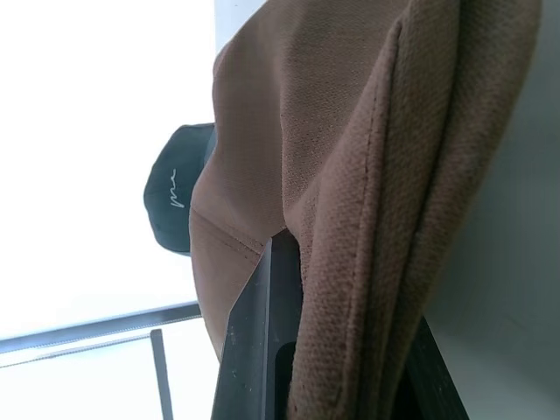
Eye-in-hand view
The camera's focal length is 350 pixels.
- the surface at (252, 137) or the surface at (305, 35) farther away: surface at (252, 137)
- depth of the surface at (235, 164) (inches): 4.9
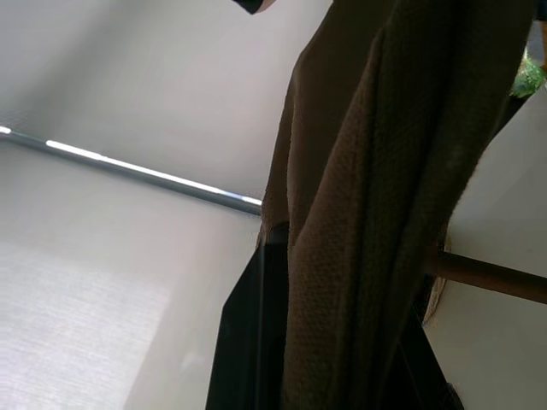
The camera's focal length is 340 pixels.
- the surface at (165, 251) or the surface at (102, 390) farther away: surface at (165, 251)
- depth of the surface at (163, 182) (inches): 31.2
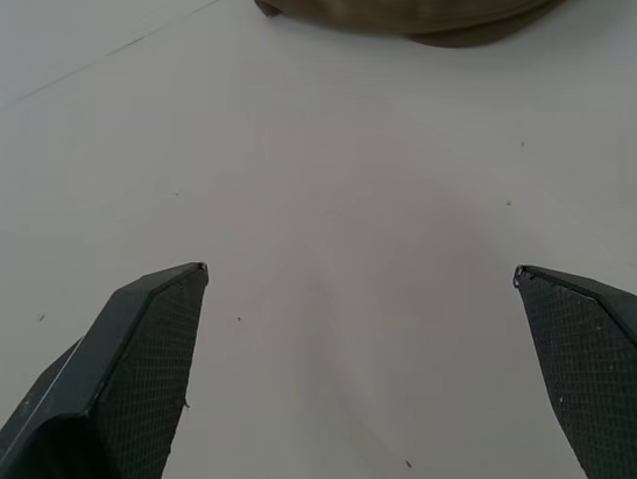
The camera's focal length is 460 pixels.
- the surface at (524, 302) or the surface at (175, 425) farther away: surface at (524, 302)
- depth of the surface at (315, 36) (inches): 9.7
